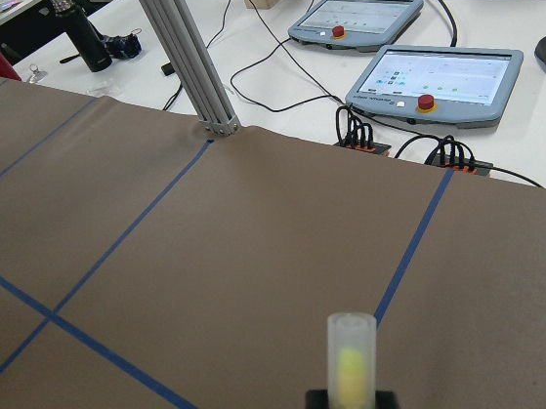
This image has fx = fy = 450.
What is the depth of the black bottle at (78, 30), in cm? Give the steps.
Physical size: about 6.8 cm
Endpoints: (69, 36), (90, 24)
Size in the image = sqrt((90 - 69)^2 + (36 - 24)^2) = 24 px
Depth = focal length * physical size / size in the image = 450 * 6.8 / 24 = 127.5 cm
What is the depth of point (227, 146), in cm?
75.8
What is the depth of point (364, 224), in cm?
57.3
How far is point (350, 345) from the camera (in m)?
0.147
